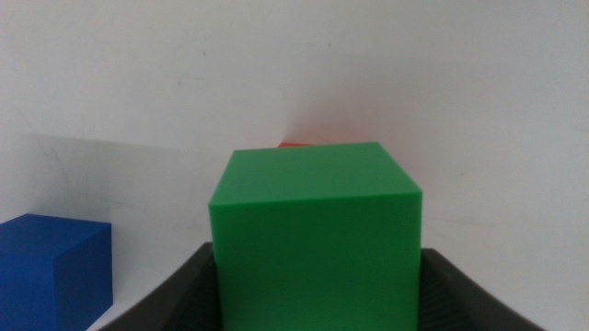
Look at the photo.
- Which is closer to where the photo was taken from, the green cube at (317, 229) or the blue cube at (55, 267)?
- The green cube is closest.
